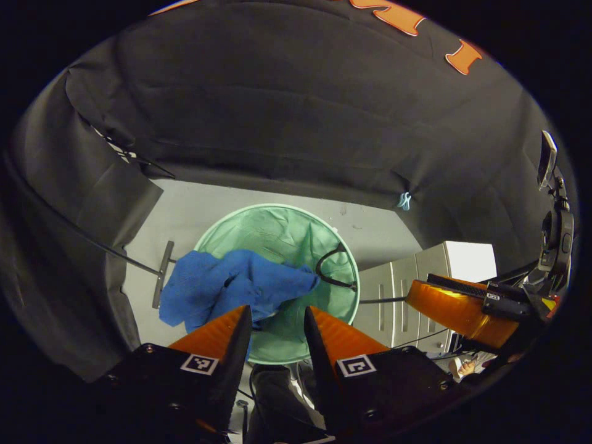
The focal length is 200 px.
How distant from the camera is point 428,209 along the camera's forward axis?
0.508 meters

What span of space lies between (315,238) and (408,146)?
348 mm

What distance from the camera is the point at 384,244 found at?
0.533 meters

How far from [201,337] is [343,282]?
179 mm

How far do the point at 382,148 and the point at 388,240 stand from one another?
1.014ft

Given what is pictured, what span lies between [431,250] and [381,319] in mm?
170

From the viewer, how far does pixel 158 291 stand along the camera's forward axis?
30.4 cm

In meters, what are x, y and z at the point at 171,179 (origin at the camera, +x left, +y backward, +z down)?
(0.312, -0.417, -0.124)

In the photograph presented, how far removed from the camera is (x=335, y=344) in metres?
0.084

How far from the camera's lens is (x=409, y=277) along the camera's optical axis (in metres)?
0.264

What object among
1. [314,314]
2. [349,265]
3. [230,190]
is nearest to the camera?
[314,314]

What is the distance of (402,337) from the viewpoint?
0.229 metres

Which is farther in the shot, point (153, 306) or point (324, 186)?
point (324, 186)

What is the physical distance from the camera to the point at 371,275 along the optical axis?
1.156 ft

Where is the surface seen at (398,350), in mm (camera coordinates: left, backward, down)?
(-49, -64, 67)

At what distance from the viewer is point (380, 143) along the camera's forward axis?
37.0 centimetres

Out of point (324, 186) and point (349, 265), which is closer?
point (349, 265)
